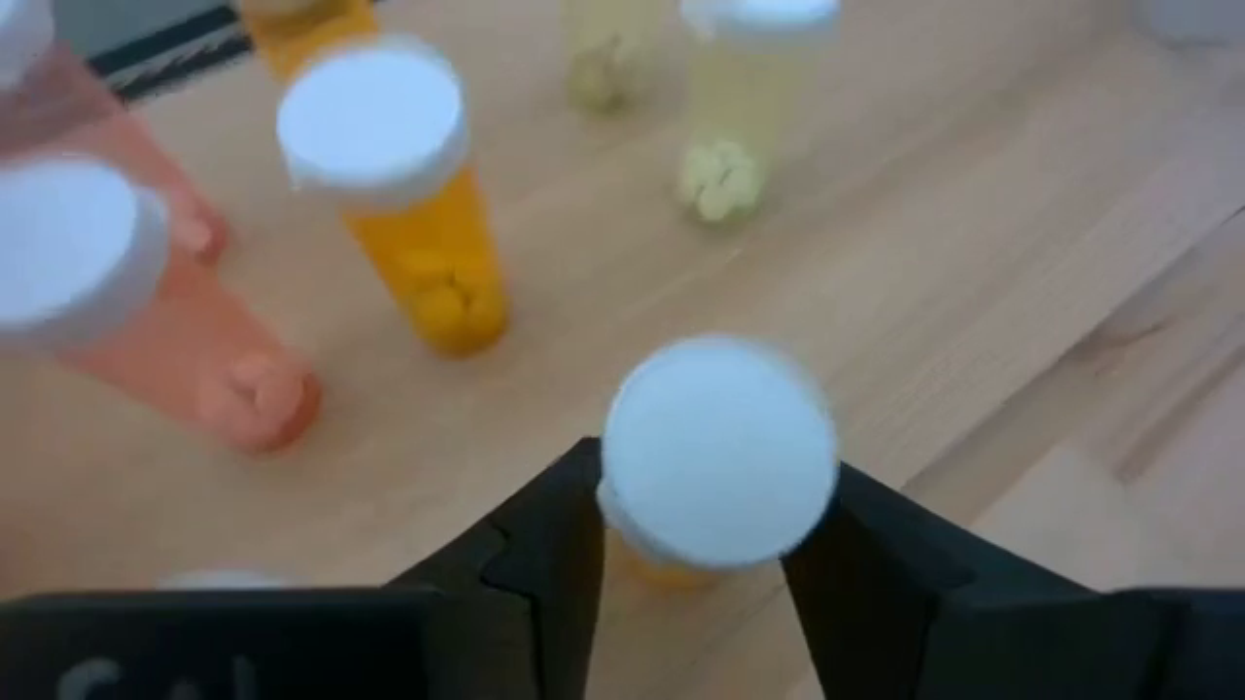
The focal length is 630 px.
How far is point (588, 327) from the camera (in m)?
0.146
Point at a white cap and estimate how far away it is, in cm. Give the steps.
Location: (720, 444)
Opposite edges: (603, 442), (837, 464)
Apparent size = √((837 - 603)² + (464 - 442)²) = 235 px
True size ≈ 2.8 cm
Distance = focal length × true size / apparent size = 630 × 2.8 / 235 = 7.5 cm
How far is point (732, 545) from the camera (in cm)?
7.1
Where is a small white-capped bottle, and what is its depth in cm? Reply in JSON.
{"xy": [759, 37], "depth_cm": 10.2}
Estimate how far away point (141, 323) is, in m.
0.086
